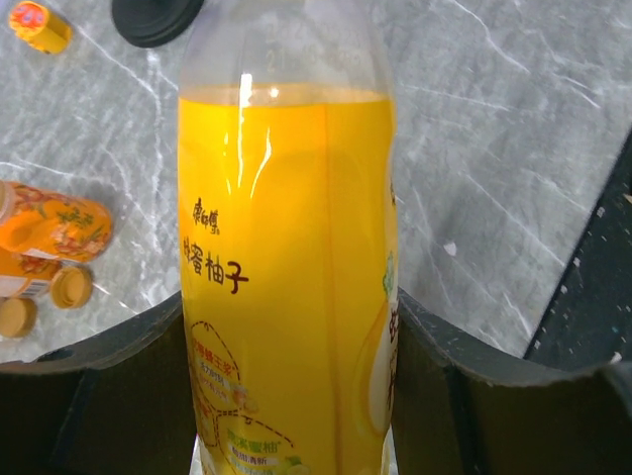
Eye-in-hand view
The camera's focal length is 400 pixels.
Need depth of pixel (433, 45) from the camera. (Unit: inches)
13.0 in
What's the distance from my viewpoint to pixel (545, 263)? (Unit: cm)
27.1 cm
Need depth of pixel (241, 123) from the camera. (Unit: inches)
2.8 in
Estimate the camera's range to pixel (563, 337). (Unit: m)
0.258 m
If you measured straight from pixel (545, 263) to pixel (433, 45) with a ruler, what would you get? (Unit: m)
0.197 m
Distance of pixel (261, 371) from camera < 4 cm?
no
